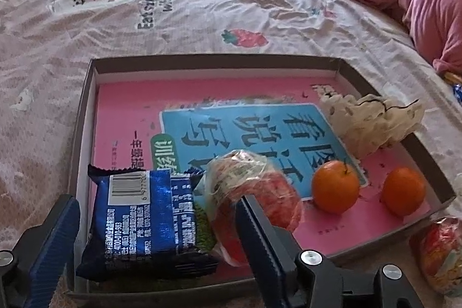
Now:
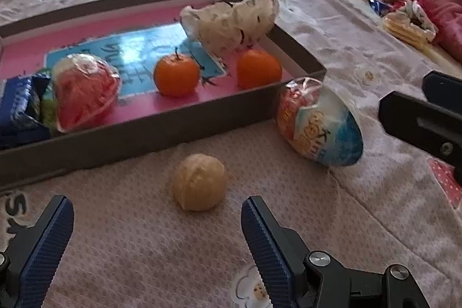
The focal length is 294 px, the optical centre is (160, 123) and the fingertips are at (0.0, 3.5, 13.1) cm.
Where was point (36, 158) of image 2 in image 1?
[191, 296]
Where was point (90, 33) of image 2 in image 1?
[210, 93]
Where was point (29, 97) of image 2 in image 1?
[194, 215]
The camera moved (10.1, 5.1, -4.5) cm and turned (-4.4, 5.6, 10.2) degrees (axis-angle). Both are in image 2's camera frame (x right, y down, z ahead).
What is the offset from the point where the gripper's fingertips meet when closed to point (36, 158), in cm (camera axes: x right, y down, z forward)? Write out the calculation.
Match in image 1: (191, 296)
Lens distortion: too large to triangulate
Estimated depth ≈ 18.1 cm
Right of the camera ≈ -8.1 cm
Down from the camera ≈ 2.3 cm
From the fingertips = (right, down, depth) − fingertips = (-8.1, 2.3, 18.1) − (0.0, 3.5, 13.1) = (-8.1, -1.2, 5.0) cm
Between the fingers? no
